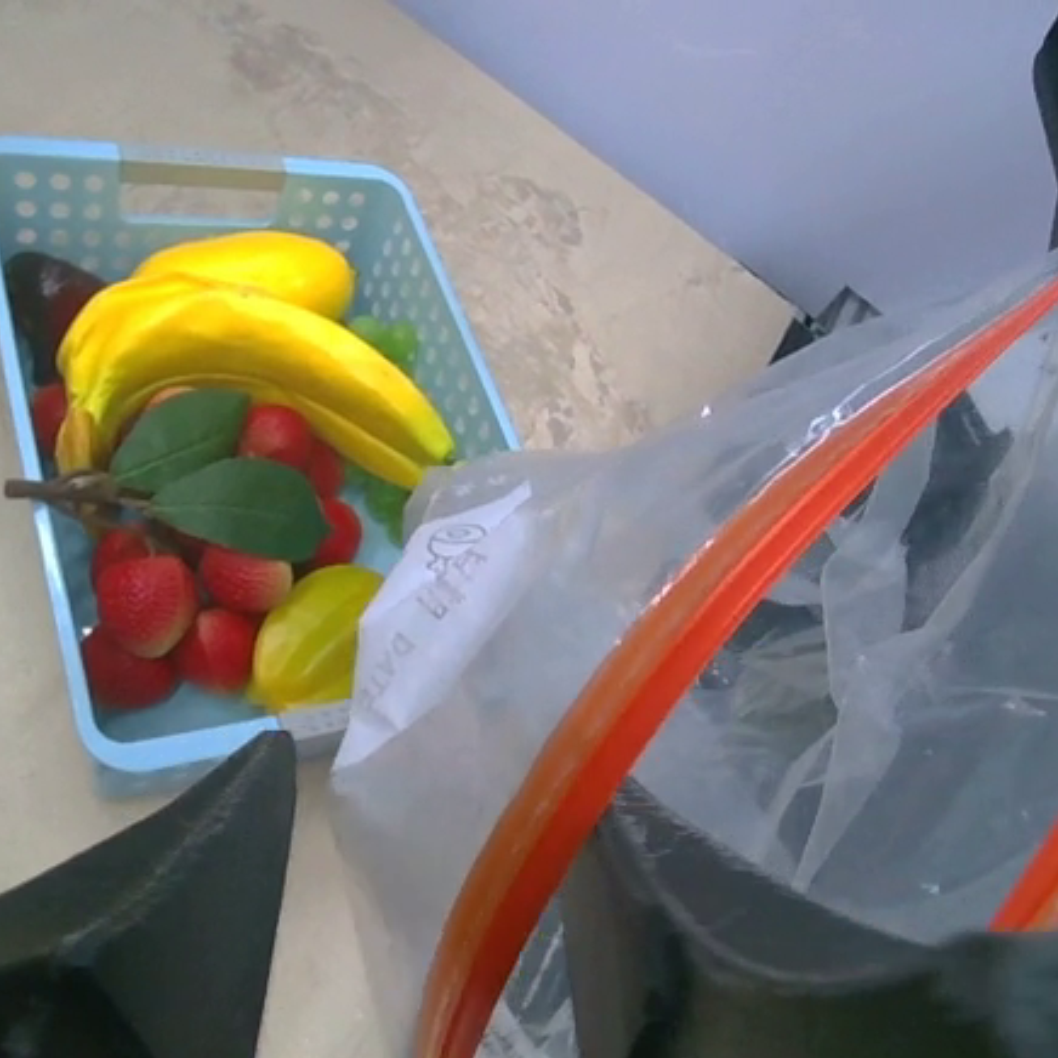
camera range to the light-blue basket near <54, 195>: 43.0 cm
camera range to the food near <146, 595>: 34.7 cm
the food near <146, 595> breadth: 3.5 cm
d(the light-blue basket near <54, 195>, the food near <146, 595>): 21.4 cm
